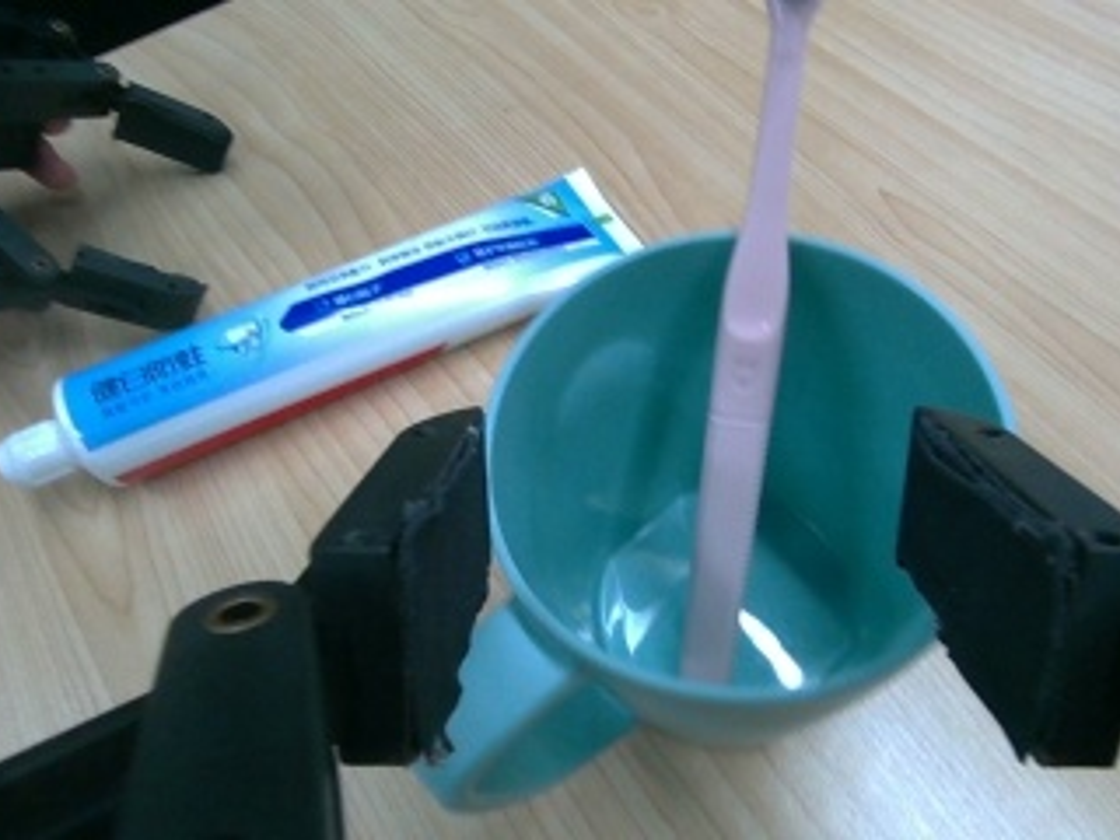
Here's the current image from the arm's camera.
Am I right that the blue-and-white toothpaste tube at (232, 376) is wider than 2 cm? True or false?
True.
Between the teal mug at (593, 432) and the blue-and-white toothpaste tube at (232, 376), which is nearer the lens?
The teal mug.
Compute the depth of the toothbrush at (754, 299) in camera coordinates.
Around 14.2 cm.
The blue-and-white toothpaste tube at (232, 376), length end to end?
Around 21.0 cm.
